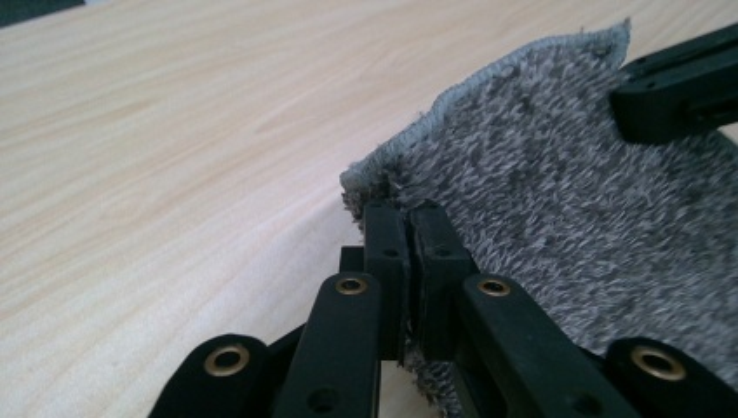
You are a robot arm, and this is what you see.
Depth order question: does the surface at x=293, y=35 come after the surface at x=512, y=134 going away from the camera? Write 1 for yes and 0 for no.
1
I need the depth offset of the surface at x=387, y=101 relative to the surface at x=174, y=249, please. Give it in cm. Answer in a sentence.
The range offset of the surface at x=387, y=101 beyond the surface at x=174, y=249 is 6.1 centimetres.
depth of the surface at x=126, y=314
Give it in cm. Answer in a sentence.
In camera coordinates, the surface at x=126, y=314 has a depth of 15.3 centimetres.
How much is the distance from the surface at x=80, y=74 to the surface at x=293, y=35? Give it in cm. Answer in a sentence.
Taking depth into account, the surface at x=80, y=74 and the surface at x=293, y=35 are 13.1 centimetres apart.
